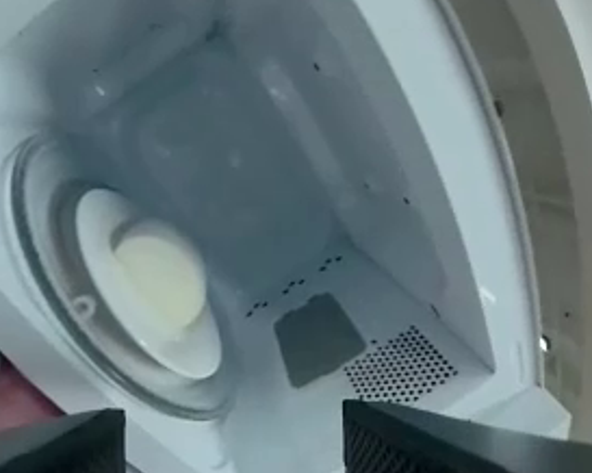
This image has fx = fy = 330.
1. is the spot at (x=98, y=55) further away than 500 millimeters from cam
Nope.
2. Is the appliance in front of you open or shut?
It is open, with its interior in view.
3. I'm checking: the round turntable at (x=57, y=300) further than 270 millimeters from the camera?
Nope.
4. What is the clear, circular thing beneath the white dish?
It is a glass microwave turntable.
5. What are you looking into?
The inside of a microwave oven
